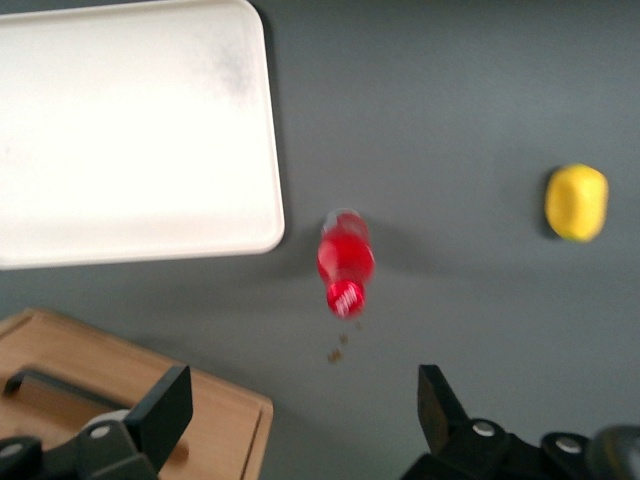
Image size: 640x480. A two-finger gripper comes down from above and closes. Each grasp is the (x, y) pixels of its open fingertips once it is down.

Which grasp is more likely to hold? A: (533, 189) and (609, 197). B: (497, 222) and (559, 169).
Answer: A

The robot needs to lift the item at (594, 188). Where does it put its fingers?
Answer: [[552, 239], [592, 163]]

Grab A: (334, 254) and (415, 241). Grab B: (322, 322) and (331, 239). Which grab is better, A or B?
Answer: B

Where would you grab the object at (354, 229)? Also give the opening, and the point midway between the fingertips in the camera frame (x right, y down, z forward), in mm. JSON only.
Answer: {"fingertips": [[298, 279], [390, 284]], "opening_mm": 71, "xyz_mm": [15, 32, 300]}

